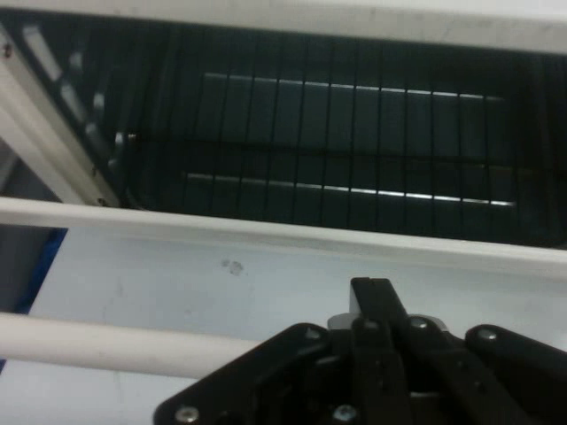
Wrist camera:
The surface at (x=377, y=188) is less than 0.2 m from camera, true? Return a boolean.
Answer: False
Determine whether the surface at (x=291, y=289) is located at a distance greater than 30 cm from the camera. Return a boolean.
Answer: True
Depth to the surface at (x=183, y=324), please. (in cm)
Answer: 47.4 cm
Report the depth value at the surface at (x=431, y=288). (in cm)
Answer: 48.1 cm
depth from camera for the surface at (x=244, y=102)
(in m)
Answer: 0.481 m
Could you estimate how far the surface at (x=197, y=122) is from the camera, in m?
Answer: 0.482 m
